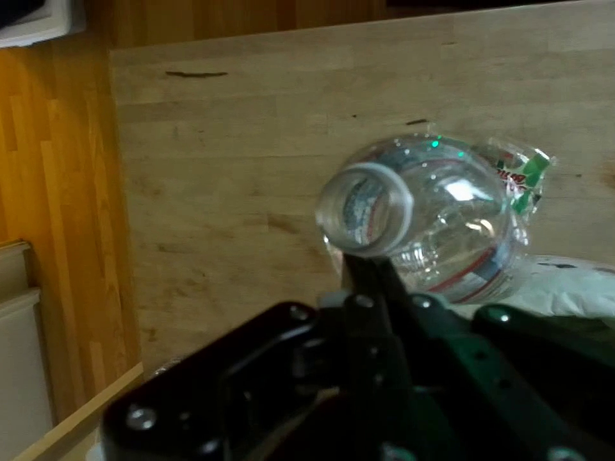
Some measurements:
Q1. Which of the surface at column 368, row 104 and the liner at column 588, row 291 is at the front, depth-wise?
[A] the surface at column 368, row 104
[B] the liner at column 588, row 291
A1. B

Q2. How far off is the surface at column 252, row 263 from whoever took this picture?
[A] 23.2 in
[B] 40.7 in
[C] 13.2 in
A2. A

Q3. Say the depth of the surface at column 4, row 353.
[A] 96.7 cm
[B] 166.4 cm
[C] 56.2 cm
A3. B

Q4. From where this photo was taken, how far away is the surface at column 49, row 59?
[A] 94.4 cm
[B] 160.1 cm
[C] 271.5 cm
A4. B

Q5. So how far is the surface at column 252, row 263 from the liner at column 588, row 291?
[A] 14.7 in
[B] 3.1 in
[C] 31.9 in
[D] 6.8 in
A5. A

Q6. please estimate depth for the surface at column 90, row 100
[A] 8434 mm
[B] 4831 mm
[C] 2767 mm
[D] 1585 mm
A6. D

